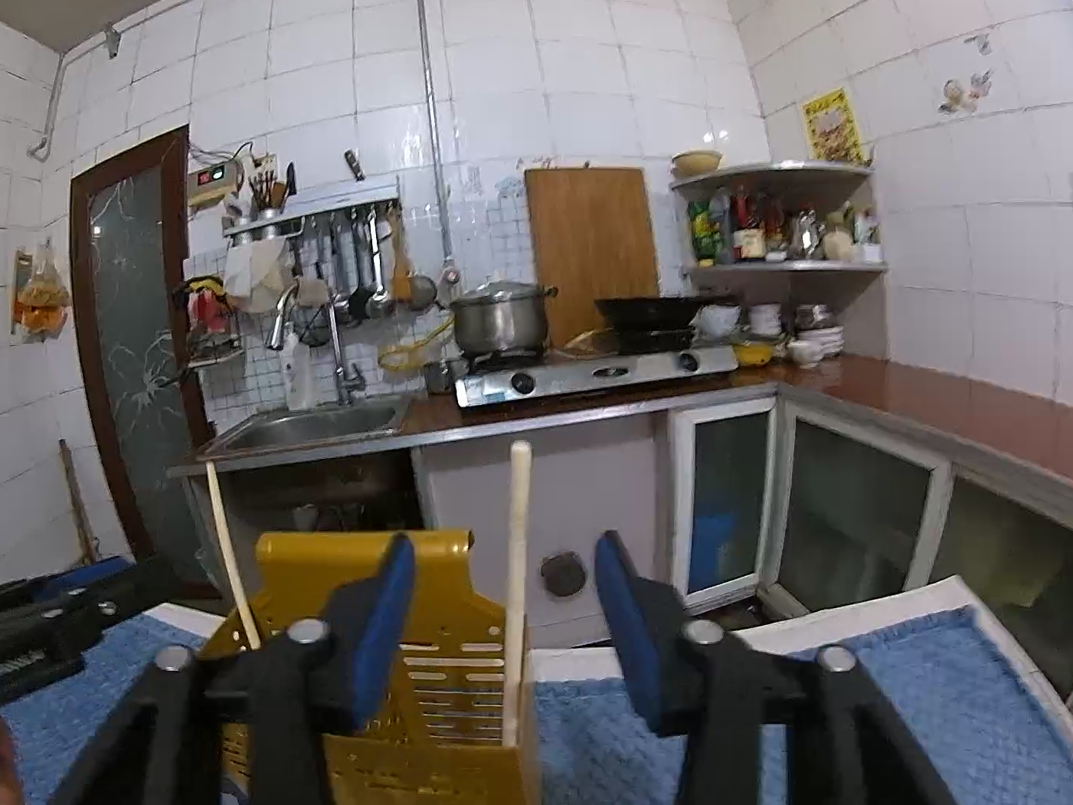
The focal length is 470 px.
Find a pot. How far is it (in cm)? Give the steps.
Pixel: (501, 317)
Edges: (454, 321), (545, 314)
Size in the image = sqrt((545 - 454)^2 + (321 - 314)^2) = 91 px
True size: about 22.9 cm
Distance from the camera = focal length * true size / size in the image = 470 * 22.9 / 91 = 118.3 cm
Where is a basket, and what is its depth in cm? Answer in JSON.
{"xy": [429, 787], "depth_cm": 13.0}
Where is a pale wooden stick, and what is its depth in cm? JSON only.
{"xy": [233, 573], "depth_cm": 19.5}
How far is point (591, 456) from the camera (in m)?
1.089
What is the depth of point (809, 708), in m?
0.064
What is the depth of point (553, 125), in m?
1.394
